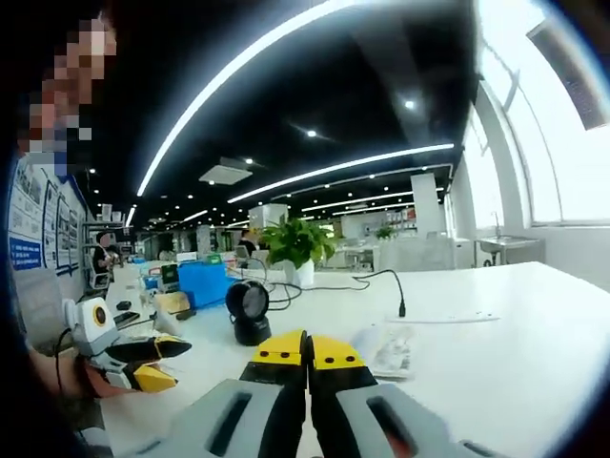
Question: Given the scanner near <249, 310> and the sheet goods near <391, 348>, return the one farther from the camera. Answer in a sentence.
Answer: The scanner is the farther one.

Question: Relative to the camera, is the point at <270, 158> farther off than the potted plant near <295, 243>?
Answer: Yep

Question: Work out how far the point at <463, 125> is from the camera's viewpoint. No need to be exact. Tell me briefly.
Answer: Estimated at 2.6 metres.

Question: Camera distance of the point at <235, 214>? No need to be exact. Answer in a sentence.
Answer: I'd say 5.4 metres.

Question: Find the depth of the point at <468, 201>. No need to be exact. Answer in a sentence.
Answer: I'd estimate 3.5 metres.

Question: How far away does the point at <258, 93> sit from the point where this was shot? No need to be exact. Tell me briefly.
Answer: 2.1 metres.

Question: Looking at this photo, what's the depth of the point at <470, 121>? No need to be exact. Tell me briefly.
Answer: Approximately 2.2 metres.

